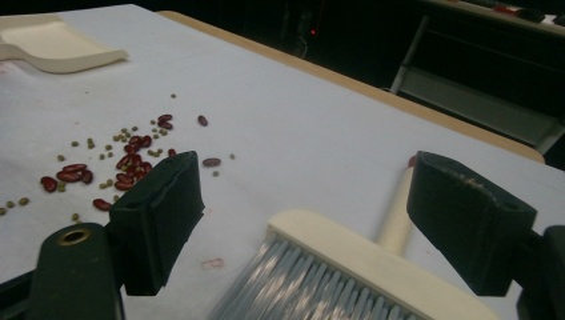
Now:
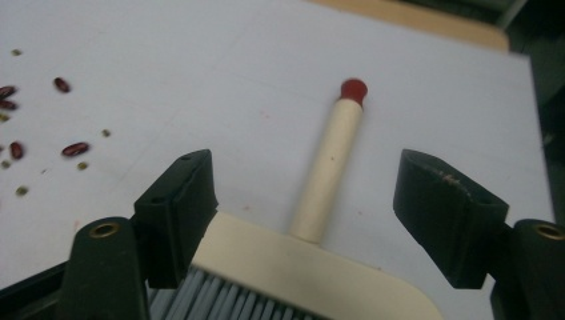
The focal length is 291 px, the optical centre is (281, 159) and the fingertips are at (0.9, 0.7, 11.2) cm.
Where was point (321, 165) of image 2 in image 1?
[395, 209]
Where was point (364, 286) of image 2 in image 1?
[440, 296]
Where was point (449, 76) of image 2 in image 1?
[495, 170]
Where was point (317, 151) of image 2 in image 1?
[391, 201]
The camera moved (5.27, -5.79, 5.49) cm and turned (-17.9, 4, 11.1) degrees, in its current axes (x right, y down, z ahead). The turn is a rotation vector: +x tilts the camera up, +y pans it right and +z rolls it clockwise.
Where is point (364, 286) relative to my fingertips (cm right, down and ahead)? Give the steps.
In image 1: (440, 296)
Lens distortion: small
Without the rotation = (440, 296) rotated by (17.9, -4, -11.1) degrees = (417, 167)
Disparity in y = 167 - 286 = -119 px
Pixels from centre = 167 - 159 = 8 px
Depth = (focal length * move down - pixels from centre * move ahead) / disparity = (291 * (-5.79) - 8 * 5.49) / (-119) = (-1684.89 - 43.92) / (-119) = -1728.81 / (-119) = 14.5 cm
Right of the camera = (x - centre x) * depth / focal length = (364 - 281) * 14.5 / 291 = 4.1 cm
Down from the camera = (y - centre y) * depth / focal length = (286 - 159) * 14.5 / 291 = 6.3 cm
From the fingertips = (right, down, depth) - fingertips = (4.1, 6.3, 14.5) - (0.9, 0.7, 11.2) = (3.2, 5.6, 3.3) cm
Between the fingers? no
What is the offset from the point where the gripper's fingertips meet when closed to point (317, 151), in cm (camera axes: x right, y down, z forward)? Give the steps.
In image 1: (391, 201)
Lens distortion: small
Without the rotation = (391, 201) rotated by (17.9, -4, -11.1) degrees = (367, 90)
Disparity in y = 90 - 151 = -61 px
Pixels from centre = 90 - 159 = -69 px
Depth = (focal length * move down - pixels from centre * move ahead) / disparity = (291 * (-5.79) - (-69) * 5.49) / (-61) = (-1684.89 - (-378.81)) / (-61) = -1306.08 / (-61) = 21.4 cm
Right of the camera = (x - centre x) * depth / focal length = (317 - 281) * 21.4 / 291 = 2.6 cm
Down from the camera = (y - centre y) * depth / focal length = (151 - 159) * 21.4 / 291 = -0.6 cm
From the fingertips = (right, down, depth) - fingertips = (2.6, -0.6, 21.4) - (0.9, 0.7, 11.2) = (1.7, -1.3, 10.2) cm
Between the fingers? no
